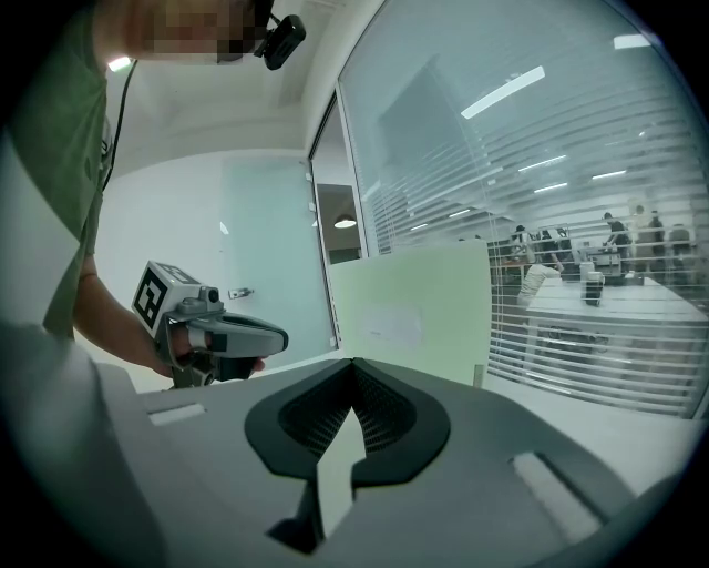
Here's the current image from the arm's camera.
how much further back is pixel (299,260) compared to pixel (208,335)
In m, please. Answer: 1.38 m
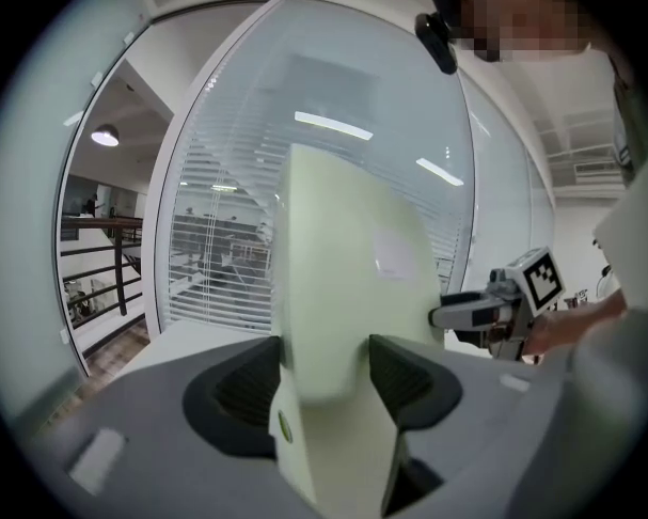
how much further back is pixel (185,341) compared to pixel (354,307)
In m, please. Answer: 0.17 m
